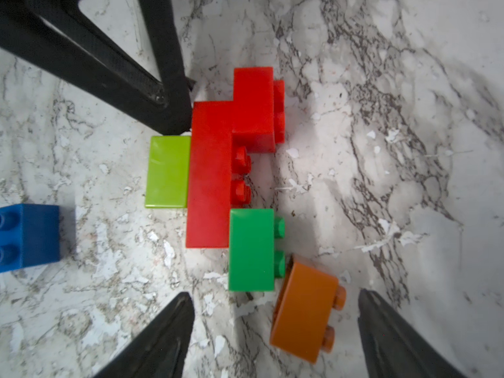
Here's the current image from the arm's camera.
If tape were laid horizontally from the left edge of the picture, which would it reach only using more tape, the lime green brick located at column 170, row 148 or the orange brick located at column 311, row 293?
the orange brick
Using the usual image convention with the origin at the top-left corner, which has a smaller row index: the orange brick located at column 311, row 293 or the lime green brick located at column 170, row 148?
the lime green brick
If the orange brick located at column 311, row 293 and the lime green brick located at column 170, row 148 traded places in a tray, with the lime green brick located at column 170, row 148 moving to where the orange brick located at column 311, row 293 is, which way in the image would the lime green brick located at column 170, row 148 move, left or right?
right
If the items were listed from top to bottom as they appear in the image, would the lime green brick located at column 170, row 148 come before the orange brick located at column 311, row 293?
yes
